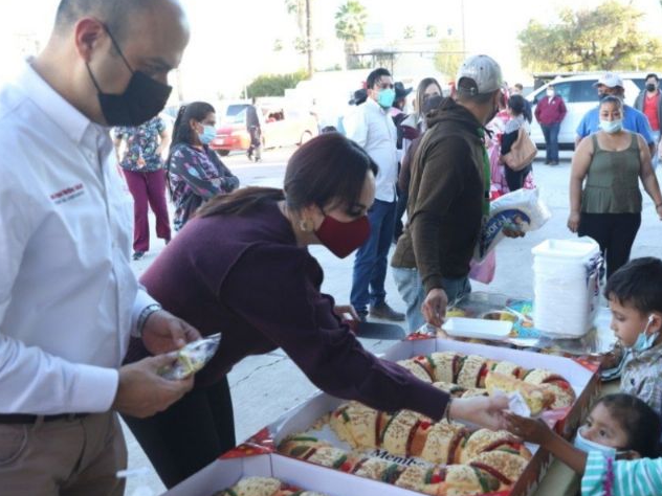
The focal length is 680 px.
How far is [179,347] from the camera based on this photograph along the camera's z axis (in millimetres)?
1616

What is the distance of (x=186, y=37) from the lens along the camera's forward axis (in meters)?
1.46

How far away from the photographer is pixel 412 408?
1.64 m

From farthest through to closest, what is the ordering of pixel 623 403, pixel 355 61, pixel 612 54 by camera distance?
pixel 355 61
pixel 612 54
pixel 623 403

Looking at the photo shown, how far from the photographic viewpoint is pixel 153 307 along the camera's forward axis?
171 cm

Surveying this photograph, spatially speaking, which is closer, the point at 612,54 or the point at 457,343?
the point at 457,343

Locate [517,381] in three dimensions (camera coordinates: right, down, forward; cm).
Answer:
(56, 40, 198)

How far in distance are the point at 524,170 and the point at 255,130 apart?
33.5ft

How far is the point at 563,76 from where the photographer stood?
638 inches

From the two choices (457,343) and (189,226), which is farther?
(457,343)

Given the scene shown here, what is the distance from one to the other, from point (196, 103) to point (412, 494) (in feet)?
14.1

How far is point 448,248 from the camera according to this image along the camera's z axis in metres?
2.80

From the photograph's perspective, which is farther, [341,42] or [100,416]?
[341,42]

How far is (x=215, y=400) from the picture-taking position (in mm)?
2180

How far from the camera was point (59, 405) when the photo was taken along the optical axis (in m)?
1.31

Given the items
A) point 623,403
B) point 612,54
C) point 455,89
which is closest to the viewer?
point 623,403

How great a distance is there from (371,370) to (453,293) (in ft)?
4.52

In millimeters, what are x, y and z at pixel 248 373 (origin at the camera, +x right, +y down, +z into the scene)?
(-534, 823, 4512)

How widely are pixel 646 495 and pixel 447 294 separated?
56.5 inches

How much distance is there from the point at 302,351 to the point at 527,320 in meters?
1.28

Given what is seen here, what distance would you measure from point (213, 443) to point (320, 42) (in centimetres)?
4912

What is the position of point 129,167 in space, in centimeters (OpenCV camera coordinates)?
(-204, -82, 715)

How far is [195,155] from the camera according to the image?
203 inches
